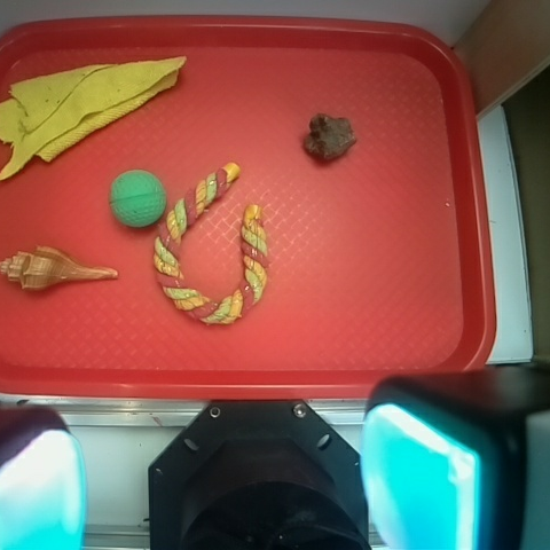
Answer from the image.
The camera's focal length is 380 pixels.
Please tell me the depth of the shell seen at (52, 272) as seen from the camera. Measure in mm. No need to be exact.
260mm.
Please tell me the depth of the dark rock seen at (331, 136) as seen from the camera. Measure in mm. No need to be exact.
264mm.
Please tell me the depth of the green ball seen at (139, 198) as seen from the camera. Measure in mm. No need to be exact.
250mm.
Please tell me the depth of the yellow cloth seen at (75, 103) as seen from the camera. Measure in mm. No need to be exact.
280mm.
